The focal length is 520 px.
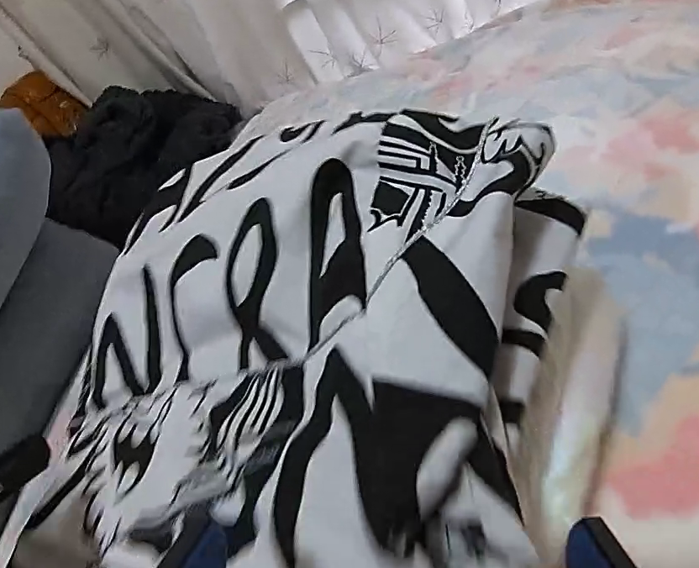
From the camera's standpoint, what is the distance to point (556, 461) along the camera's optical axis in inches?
7.49

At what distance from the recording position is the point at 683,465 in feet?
0.656

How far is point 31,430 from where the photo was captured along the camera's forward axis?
2.070 feet

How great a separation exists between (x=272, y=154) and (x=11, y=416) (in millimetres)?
609

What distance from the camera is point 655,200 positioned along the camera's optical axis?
0.326m

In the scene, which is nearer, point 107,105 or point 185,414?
point 185,414

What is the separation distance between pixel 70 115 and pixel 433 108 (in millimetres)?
1032

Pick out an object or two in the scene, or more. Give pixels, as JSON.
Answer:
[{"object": "garment", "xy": [325, 342]}]

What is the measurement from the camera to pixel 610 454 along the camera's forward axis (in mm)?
226

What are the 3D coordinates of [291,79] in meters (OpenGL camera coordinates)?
(-0.138, 0.474, -1.121)

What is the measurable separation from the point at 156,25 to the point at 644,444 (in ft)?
3.851

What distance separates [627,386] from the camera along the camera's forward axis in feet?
0.812

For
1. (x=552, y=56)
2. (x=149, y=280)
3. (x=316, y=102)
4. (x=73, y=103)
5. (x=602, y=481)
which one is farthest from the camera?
(x=73, y=103)

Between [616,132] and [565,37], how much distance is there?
0.300m

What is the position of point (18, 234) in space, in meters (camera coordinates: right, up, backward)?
(-0.483, 0.097, -0.647)

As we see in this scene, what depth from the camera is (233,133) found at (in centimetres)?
104.4

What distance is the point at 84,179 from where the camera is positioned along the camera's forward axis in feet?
3.129

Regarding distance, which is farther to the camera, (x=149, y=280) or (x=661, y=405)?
(x=149, y=280)
